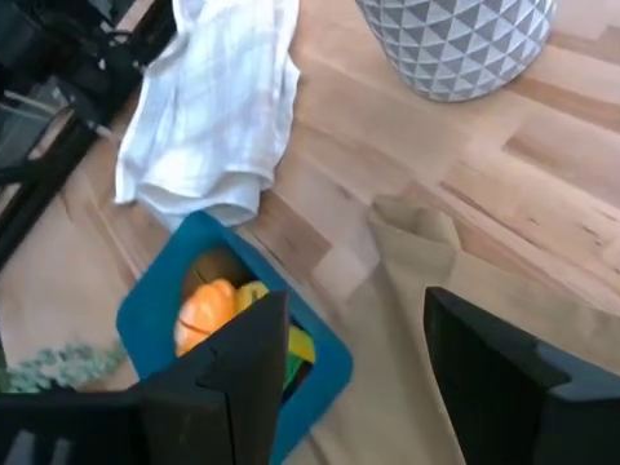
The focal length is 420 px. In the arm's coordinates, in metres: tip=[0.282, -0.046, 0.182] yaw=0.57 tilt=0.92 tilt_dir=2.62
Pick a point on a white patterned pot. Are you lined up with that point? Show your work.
White patterned pot: at (461, 44)
Spot straight below the gripper: (500, 372)
Offset right in the picture ≈ 0.020 m, ignoring height (the point only appears left of the landing spot because of the viewpoint)
Offset up in the picture ≈ 0.198 m
Picture right, in the arm's axes = (cos(yaw), sin(yaw)) = (cos(0.57), sin(0.57)) = (0.842, 0.540)
Picture up, in the arm's axes = (-sin(yaw), cos(yaw)) = (-0.540, 0.842)
Move = offset right × picture right + offset up × picture up = 0.020 × (0.842, 0.540) + 0.198 × (-0.540, 0.842) = (-0.090, 0.178) m
Target = tip + move = (0.282, -0.046) + (-0.090, 0.178) = (0.192, 0.132) m
Length of the move = √((-0.090)² + 0.178²) = 0.199 m
Lined up (within 0.02 m)? 0.199 ≥ 0.02, so no
